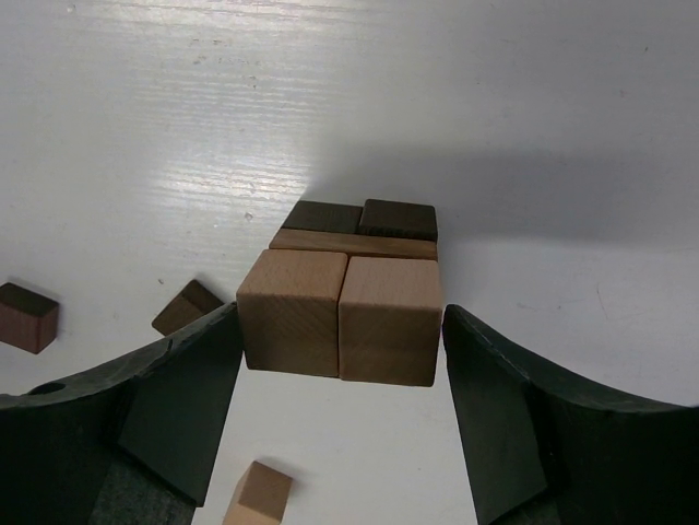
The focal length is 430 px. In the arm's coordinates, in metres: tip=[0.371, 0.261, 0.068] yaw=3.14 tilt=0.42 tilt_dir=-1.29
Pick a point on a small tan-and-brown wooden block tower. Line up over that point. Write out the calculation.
Small tan-and-brown wooden block tower: pixel (341, 300)
Spot straight below the gripper: (342, 313)
Error right in the picture ≈ 0.003 m
Error up in the picture ≈ 0.017 m
Picture right, in the arm's axes = (cos(yaw), sin(yaw)) = (cos(3.14), sin(3.14)) = (-1.000, 0.002)
Picture up, in the arm's axes = (-sin(yaw), cos(yaw)) = (-0.002, -1.000)
Move = error right × picture right + error up × picture up = 0.003 × (-1.000, 0.002) + 0.017 × (-0.002, -1.000) = (-0.003, -0.017) m
New position = tip + move = (0.371, 0.261) + (-0.003, -0.017) = (0.368, 0.244) m
Distance to move = √((-0.003)² + (-0.017)²) = 0.017 m
Lined up before moving (within 0.02 m)? 0.017 < 0.02, so yes
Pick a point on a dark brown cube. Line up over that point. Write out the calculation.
Dark brown cube: pixel (27, 312)
Spot straight below the gripper: (342, 313)
Error right in the picture ≈ -0.173 m
Error up in the picture ≈ -0.039 m
Picture right, in the arm's axes = (cos(yaw), sin(yaw)) = (cos(3.14), sin(3.14)) = (-1.000, 0.002)
Picture up, in the arm's axes = (-sin(yaw), cos(yaw)) = (-0.002, -1.000)
Move = error right × picture right + error up × picture up = -0.173 × (-1.000, 0.002) + (-0.039) × (-0.002, -1.000) = (0.173, 0.039) m
New position = tip + move = (0.371, 0.261) + (0.173, 0.039) = (0.544, 0.300) m
Distance to move = √(0.173² + 0.039²) = 0.177 m
Lined up before moving (within 0.02 m)? 0.177 ≥ 0.02, so no
